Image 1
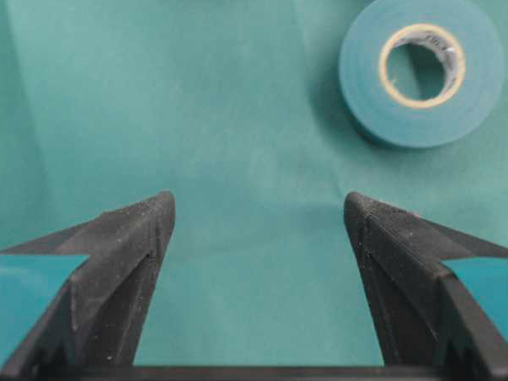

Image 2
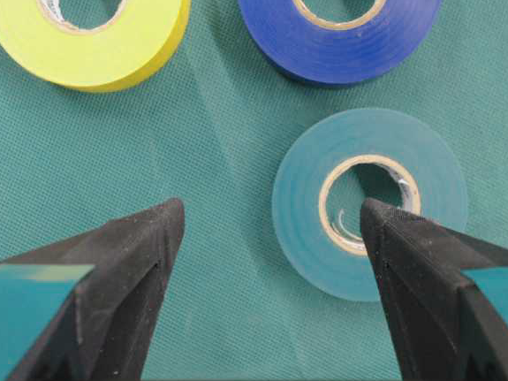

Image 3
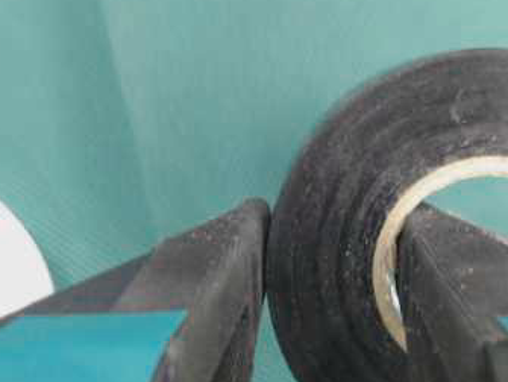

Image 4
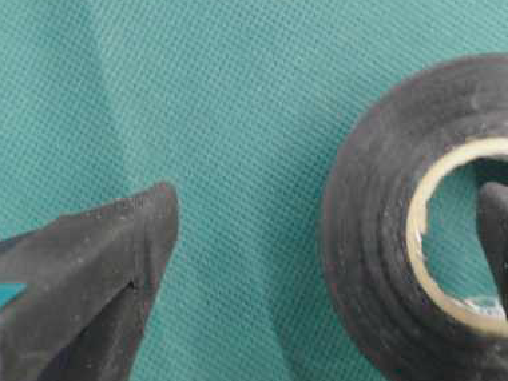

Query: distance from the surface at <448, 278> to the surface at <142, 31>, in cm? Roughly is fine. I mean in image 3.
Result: 13 cm
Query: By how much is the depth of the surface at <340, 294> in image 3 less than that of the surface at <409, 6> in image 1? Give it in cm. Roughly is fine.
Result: 10 cm
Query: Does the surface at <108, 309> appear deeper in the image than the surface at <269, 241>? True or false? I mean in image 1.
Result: False
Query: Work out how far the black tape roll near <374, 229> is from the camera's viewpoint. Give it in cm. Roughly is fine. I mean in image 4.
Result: 16 cm
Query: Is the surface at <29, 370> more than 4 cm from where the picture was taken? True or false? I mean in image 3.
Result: True
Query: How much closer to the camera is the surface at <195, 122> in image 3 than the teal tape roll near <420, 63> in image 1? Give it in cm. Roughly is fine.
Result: 4 cm
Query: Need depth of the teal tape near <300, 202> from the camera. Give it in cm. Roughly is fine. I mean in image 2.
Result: 21 cm
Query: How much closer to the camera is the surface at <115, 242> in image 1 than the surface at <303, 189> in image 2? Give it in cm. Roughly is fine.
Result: 9 cm
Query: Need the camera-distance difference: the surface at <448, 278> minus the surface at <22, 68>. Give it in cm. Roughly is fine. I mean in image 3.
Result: -11 cm
